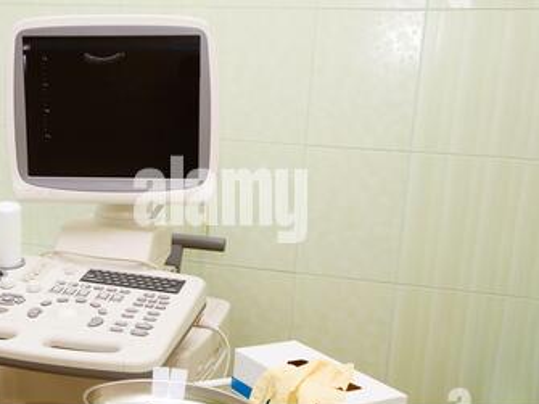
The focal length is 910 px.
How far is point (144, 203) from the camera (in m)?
1.618
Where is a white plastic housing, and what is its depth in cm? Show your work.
Pixel: (98, 193)
Opposite edges: (60, 200), (176, 16)
Span in the image = sqrt((176 - 60)**2 + (200 - 16)**2) = 218 px
Actual span ~ 38.0 cm
Distance from the camera = focal length * actual span / span in the image = 910 * 38.0 / 218 = 158.6 cm
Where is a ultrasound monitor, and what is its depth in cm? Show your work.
Pixel: (111, 108)
Opposite edges: (8, 118), (214, 97)
Span in the image = sqrt((214 - 8)**2 + (118 - 97)**2) = 207 px
Actual span ~ 36.4 cm
Distance from the camera = focal length * actual span / span in the image = 910 * 36.4 / 207 = 160.0 cm
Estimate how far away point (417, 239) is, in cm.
183.7
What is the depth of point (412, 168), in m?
1.816
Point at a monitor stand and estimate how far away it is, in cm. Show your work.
Pixel: (116, 237)
Opposite edges: (60, 232), (171, 243)
Span in the image = sqrt((171 - 60)**2 + (243 - 232)**2) = 112 px
Actual span ~ 20.1 cm
Distance from the camera = focal length * actual span / span in the image = 910 * 20.1 / 112 = 163.3 cm
